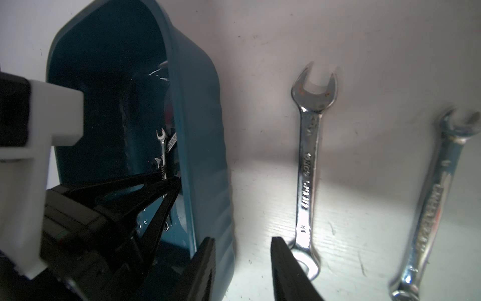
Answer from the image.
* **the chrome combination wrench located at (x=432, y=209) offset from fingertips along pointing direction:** 1.2 cm
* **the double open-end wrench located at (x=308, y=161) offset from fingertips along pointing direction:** 4.3 cm
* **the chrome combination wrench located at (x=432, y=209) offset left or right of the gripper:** Right: 11.2 cm
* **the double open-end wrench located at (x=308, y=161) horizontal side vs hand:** Right
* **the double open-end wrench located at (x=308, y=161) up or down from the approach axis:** Up
